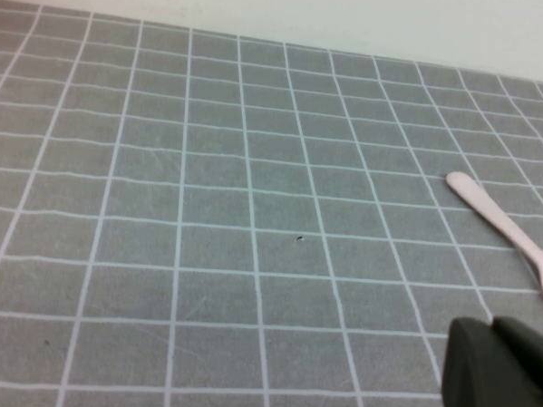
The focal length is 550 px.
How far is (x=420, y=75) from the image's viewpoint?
575 millimetres

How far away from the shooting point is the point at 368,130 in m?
0.477

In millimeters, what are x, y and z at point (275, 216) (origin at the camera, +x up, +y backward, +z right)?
(-9, -375, 2)

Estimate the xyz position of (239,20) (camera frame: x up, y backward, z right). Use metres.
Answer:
(0.182, -0.551, -0.032)

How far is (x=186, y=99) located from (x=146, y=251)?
0.563ft

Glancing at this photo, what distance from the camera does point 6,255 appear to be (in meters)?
0.309

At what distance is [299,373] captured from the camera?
29.1 centimetres

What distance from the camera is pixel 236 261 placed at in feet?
1.111

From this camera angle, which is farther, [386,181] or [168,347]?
[386,181]

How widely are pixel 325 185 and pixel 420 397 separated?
17.0 centimetres

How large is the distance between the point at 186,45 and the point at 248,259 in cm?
26.7

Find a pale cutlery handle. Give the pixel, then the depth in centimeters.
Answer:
(498, 221), 41.3 centimeters

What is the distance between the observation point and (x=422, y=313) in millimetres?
338

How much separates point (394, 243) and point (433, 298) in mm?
48

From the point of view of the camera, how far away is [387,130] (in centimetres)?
48.5

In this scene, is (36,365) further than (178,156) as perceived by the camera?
No

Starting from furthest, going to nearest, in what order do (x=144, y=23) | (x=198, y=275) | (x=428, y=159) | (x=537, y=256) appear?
(x=144, y=23)
(x=428, y=159)
(x=537, y=256)
(x=198, y=275)

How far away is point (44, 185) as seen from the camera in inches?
13.94
